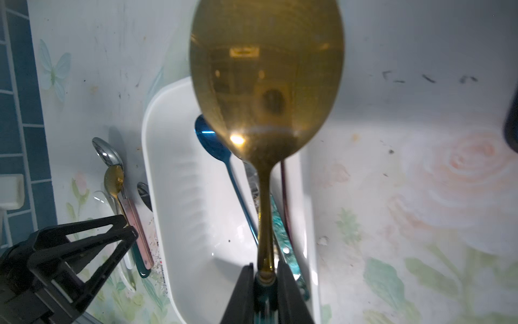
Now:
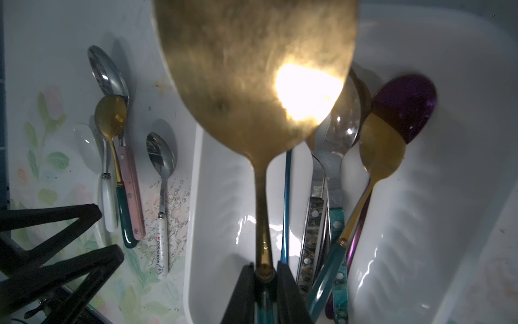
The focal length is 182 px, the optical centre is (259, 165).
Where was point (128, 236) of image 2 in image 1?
[141, 268]
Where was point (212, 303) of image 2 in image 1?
[196, 297]
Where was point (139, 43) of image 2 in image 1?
[122, 125]
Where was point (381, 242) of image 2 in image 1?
[304, 212]
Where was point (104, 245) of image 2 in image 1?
[127, 281]
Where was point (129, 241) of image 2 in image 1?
[143, 274]
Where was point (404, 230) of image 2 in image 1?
[315, 197]
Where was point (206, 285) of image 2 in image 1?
[189, 283]
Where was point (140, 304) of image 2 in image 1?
out of view
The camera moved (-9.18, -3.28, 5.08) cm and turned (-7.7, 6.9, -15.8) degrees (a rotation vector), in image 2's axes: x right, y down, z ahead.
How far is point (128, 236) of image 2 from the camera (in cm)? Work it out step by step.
In image 1: (141, 268)
Lens distortion: small, but non-square pixels can throw off triangulation
Estimated depth ≈ 23.9 cm
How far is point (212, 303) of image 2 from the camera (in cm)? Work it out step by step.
In image 1: (196, 297)
Lens distortion: small, but non-square pixels can throw off triangulation
Estimated depth ≈ 17.4 cm
